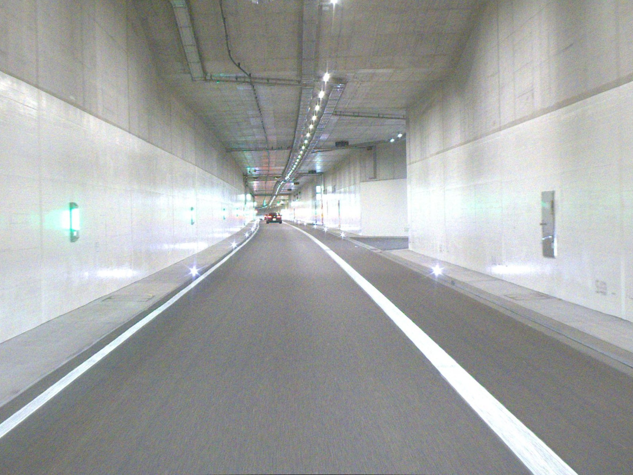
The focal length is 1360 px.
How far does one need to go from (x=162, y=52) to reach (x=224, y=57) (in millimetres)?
1612

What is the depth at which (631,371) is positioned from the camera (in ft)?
40.9

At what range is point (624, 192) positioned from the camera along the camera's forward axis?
18.1m

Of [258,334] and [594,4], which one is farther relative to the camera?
[594,4]

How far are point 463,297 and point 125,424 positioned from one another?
1356 centimetres

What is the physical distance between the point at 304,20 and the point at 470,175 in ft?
22.0

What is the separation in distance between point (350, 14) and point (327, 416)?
21.0m

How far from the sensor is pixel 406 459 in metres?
8.24

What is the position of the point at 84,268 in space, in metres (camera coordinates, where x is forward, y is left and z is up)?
(19.70, 3.37, -0.46)

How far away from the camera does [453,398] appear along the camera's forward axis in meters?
10.8

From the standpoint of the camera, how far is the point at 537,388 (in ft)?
37.2

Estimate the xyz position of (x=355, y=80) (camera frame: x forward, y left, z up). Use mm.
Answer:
(36533, -1058, 4204)

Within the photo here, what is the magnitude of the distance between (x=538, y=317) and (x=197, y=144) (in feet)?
85.2

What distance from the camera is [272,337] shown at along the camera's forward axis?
1569cm

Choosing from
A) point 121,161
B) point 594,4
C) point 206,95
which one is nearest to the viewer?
point 594,4

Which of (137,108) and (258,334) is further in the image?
(137,108)

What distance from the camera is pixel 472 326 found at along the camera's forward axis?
16.9 metres

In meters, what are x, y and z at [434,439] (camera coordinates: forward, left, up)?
(8.94, -0.78, -1.32)

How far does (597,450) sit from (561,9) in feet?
47.7

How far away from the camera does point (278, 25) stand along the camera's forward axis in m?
30.6

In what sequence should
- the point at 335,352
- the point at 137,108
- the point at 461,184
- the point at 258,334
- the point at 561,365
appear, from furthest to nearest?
the point at 461,184 → the point at 137,108 → the point at 258,334 → the point at 335,352 → the point at 561,365

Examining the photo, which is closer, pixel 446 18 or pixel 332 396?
pixel 332 396

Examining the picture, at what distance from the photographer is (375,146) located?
76.4 meters
